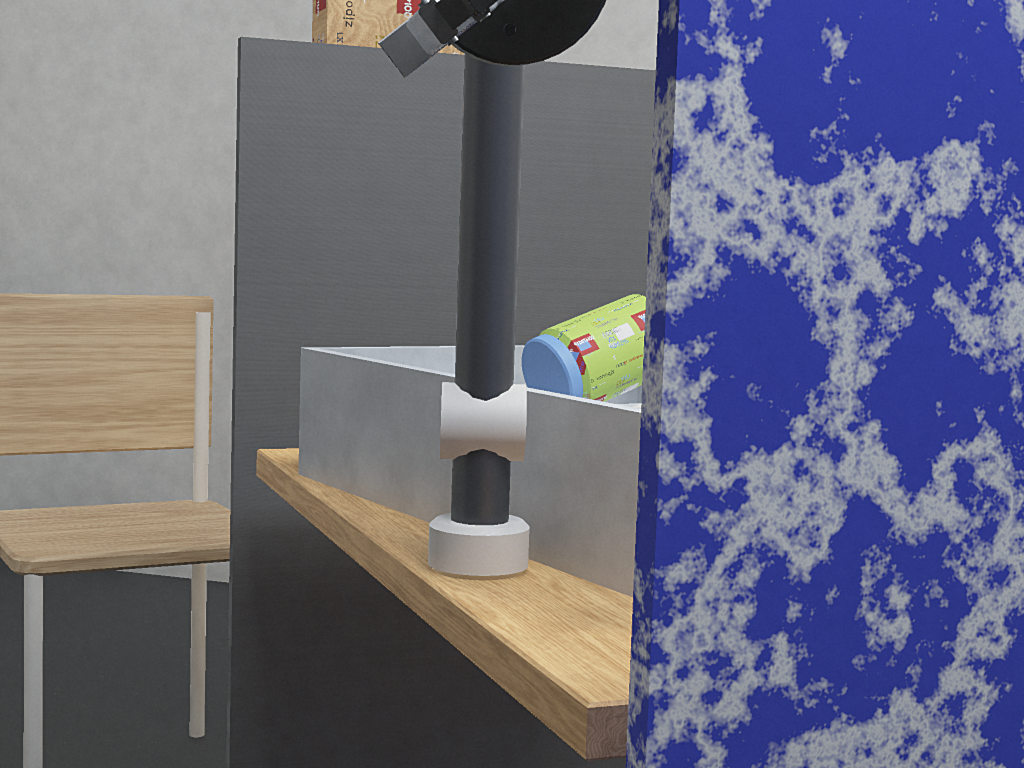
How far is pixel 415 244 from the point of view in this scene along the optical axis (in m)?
1.656

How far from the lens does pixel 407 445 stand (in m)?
1.199

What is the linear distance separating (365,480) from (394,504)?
0.055 meters

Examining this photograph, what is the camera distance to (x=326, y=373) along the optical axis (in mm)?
1326

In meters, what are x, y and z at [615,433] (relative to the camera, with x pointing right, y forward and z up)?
(0.068, 0.956, -0.032)

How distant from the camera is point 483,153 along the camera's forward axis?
0.965 meters

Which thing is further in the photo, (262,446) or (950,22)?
(262,446)

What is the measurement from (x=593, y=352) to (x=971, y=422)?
0.646m

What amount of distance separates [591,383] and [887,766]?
2.157 feet

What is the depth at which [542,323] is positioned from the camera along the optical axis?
5.642 feet

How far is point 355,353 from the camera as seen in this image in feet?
4.556

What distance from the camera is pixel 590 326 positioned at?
1.325 meters

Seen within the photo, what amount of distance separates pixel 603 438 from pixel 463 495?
10.3cm

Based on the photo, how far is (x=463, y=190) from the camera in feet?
3.205

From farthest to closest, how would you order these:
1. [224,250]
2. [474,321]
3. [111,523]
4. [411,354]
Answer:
[224,250], [111,523], [411,354], [474,321]

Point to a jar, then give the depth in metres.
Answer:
(590,352), 1.307 metres

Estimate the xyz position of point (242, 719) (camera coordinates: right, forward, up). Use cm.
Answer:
(-30.2, 164.2, -37.6)

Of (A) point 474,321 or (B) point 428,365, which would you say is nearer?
(A) point 474,321
